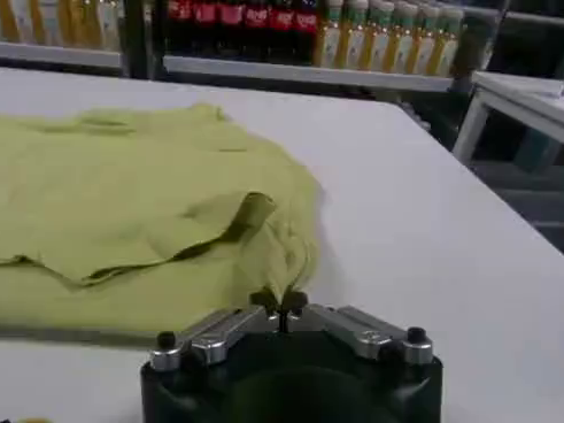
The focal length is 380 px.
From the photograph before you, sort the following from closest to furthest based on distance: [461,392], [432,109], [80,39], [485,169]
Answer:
1. [461,392]
2. [80,39]
3. [432,109]
4. [485,169]

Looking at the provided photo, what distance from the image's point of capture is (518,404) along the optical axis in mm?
200

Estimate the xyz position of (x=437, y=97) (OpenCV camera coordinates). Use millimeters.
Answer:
(516, -380, 1286)

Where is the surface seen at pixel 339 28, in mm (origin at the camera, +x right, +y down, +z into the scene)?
(163, -523, 1099)

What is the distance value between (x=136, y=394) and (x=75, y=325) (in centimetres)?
5.4

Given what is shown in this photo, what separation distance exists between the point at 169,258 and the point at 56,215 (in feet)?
0.331

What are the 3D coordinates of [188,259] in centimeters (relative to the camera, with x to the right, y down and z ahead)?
(-6.3, 3.2, 25.3)

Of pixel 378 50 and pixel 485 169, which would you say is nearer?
pixel 378 50

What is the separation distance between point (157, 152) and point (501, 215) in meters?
0.346

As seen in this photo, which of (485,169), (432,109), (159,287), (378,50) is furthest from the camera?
(485,169)

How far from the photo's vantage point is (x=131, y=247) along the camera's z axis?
0.252 meters

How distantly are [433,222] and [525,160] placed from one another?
7.802 feet

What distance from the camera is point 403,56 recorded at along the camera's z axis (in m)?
1.159

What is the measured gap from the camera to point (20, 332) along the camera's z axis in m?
0.196

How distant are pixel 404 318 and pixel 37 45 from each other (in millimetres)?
1178

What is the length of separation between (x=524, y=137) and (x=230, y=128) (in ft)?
7.825

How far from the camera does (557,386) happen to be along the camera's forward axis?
0.699ft

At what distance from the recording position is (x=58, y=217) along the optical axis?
27.2 centimetres

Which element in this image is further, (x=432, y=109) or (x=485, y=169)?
(x=485, y=169)

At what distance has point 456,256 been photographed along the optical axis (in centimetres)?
30.9

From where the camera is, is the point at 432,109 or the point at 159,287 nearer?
the point at 159,287

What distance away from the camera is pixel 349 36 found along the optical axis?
3.629 feet

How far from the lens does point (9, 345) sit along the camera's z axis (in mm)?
188
